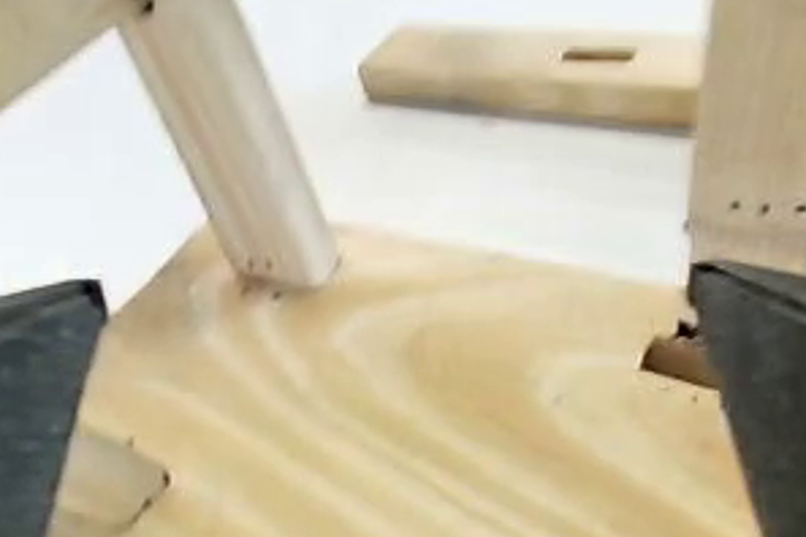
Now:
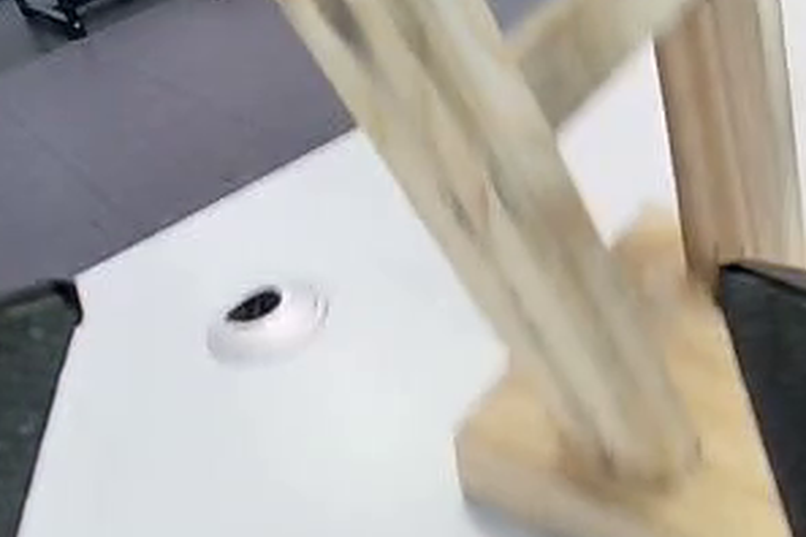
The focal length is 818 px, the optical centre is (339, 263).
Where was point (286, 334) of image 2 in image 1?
out of view
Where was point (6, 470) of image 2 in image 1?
on the gripper
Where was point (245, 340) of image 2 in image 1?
out of view
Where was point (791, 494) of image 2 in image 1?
on the gripper
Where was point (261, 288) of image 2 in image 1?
out of view
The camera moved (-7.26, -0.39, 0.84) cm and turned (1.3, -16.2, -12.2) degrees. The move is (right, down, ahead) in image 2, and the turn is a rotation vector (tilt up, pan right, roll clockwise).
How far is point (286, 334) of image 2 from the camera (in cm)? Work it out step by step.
In image 1: out of view, so can't triangulate
Depth by eye ~ 37.6 cm
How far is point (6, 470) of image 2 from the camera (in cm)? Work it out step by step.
In image 1: it moves with the camera, so can't triangulate
Depth by eye ~ 8.0 cm
